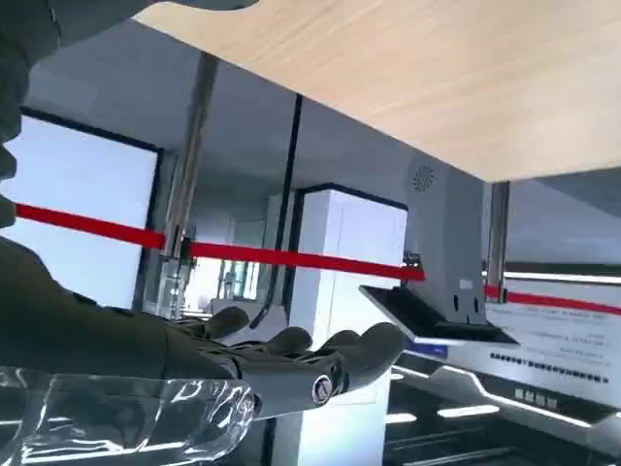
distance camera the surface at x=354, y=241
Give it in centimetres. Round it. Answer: Approximately 365cm.
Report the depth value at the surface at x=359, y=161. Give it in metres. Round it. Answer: Approximately 2.93m.
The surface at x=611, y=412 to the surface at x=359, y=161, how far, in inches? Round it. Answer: Approximately 207in.
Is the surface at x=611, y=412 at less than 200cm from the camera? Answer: No.
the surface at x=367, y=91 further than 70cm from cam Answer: No.
